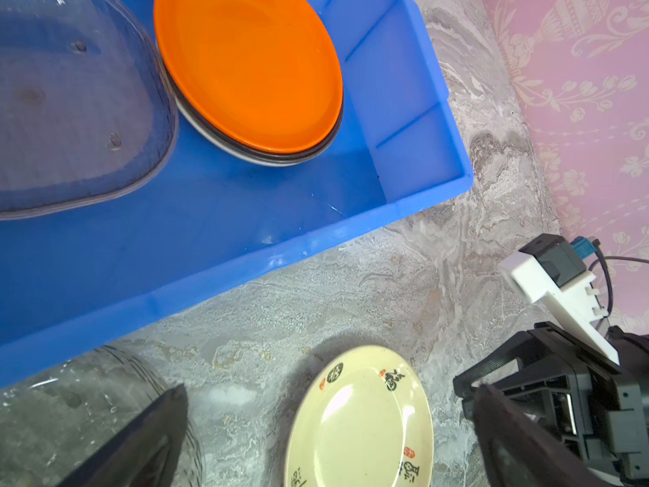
Q1. What's farther from the viewpoint: pixel (360, 311) or the orange plate at (249, 62)? Tell me briefly.
A1. That would be pixel (360, 311).

Q2. depth from camera for pixel (154, 187)
Round it. Tell me briefly.
A2. Estimated at 21 centimetres.

Q3. Checking: how far is the blue plastic bin at (437, 193) from my camera right now? Round it. Tell me briefly.
A3. 22 centimetres, roughly.

Q4. I need to know if pixel (547, 360) is closer than 10 centimetres to the camera. Yes or no?
A4. no

